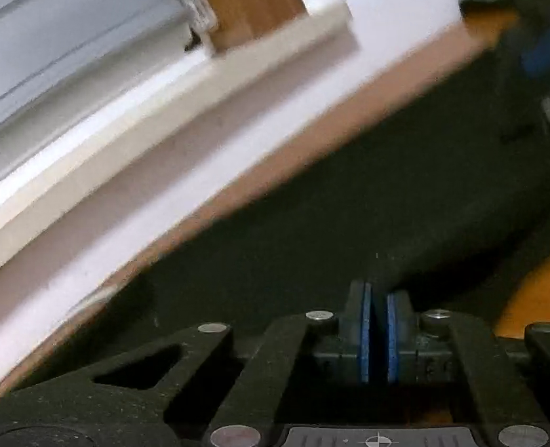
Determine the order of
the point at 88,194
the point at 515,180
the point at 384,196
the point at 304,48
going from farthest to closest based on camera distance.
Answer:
the point at 304,48
the point at 88,194
the point at 384,196
the point at 515,180

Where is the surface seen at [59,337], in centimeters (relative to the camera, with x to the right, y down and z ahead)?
(-19.8, 10.5, 41.0)

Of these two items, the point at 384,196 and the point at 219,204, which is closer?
the point at 384,196

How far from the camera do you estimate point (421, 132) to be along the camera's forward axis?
0.34m

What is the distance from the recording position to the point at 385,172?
0.32 m

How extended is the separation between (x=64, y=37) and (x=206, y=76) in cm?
17.0

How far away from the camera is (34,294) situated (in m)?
0.43

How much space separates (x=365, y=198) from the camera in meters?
0.30

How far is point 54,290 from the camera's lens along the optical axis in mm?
443

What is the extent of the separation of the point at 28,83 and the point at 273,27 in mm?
277

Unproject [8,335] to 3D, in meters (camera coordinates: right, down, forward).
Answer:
(-0.263, 0.112, 0.421)

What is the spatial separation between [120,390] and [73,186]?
366mm

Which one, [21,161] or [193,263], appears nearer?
[193,263]

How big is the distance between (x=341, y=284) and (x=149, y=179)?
0.29m

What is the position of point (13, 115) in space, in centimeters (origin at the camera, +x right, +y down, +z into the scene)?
(-27.8, -10.1, 45.4)

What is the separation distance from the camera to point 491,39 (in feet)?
1.69

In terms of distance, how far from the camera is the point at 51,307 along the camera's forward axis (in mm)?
442

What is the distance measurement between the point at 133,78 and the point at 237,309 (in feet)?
1.23

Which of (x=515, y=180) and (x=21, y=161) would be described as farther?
(x=21, y=161)

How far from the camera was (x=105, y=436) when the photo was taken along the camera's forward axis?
2.52 inches

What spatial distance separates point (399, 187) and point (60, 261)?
1.071 feet

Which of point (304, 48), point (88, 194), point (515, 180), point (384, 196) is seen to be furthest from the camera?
point (304, 48)

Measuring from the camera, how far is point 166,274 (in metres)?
0.32
